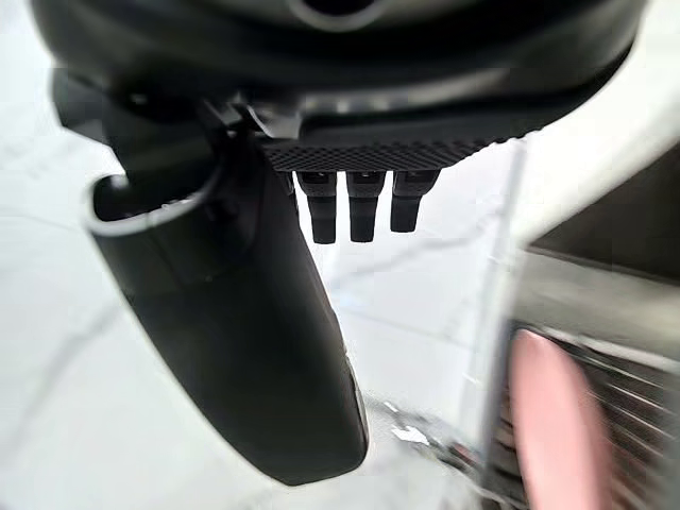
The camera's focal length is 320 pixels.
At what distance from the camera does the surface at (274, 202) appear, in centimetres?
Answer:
6.1
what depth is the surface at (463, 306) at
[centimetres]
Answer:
53.5
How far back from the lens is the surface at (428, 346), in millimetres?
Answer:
542
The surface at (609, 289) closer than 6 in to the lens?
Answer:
No
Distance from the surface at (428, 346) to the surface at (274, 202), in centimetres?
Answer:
53.1
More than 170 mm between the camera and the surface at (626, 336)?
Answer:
Yes
